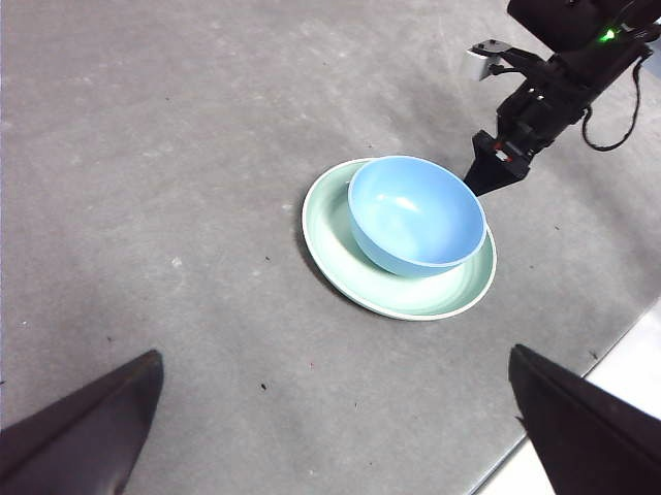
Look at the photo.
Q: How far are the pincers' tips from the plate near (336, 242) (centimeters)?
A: 34.1
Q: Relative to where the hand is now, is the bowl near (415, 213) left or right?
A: right
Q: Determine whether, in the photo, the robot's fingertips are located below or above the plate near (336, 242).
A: below
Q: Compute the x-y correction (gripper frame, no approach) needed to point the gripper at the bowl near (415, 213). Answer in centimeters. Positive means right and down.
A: [8.2, 7.0]
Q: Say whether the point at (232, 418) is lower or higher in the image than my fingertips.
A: lower
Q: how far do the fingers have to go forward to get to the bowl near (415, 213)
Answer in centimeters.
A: 37.8
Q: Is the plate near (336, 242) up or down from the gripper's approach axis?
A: down
